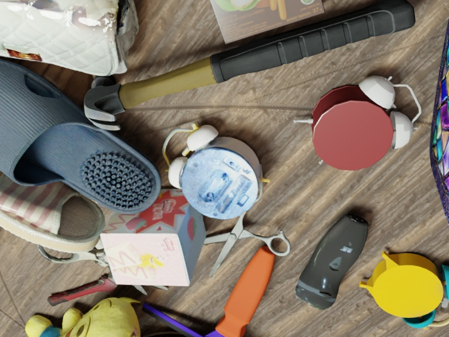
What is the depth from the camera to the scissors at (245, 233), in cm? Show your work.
Edges: (210, 272), (290, 249)
Physical size across the line of sight: about 10.3 cm
Apparent size = sqrt((290 - 210)^2 + (272 - 249)^2) = 83 px
Focal length: about 570 px
Distance from the camera = focal length * physical size / apparent size = 570 * 10.3 / 83 = 70.7 cm
